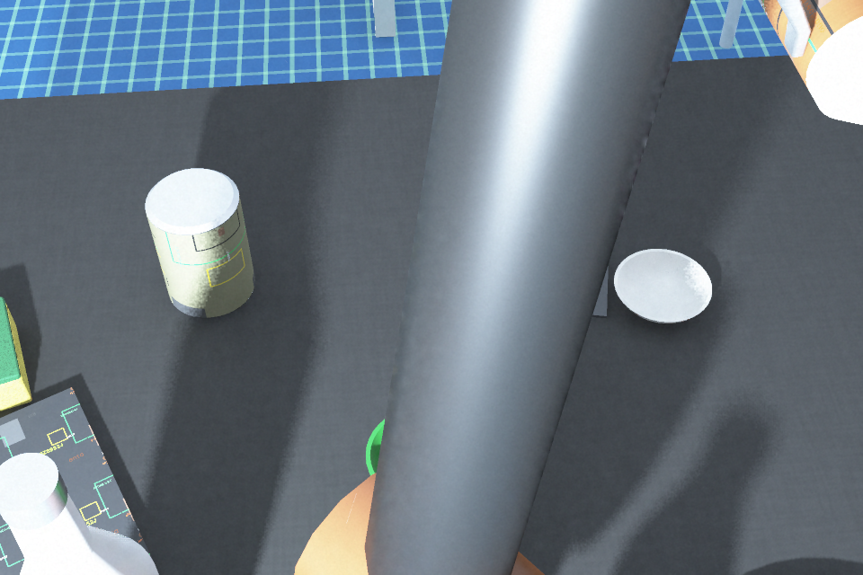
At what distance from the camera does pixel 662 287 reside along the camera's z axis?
0.965m

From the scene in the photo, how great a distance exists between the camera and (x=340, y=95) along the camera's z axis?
114.0cm

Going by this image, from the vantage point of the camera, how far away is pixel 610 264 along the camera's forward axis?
3.242ft

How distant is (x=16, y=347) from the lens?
901 millimetres

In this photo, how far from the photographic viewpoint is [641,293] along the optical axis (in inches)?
37.83

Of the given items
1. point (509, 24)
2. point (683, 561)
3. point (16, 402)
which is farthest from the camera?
point (16, 402)

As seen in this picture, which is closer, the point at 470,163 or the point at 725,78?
the point at 470,163

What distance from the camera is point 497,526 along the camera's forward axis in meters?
0.506

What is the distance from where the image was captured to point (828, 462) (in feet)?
2.806

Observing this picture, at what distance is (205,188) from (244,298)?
0.107 metres

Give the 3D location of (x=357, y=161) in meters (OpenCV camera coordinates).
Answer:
(-0.071, -0.121, 1.076)

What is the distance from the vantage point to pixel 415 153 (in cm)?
108.3

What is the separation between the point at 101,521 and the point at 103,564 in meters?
0.267

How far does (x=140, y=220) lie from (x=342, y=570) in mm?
545

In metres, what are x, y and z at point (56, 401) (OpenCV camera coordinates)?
(-0.292, 0.088, 0.877)

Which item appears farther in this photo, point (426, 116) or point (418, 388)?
point (426, 116)

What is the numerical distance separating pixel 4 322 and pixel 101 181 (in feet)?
0.683
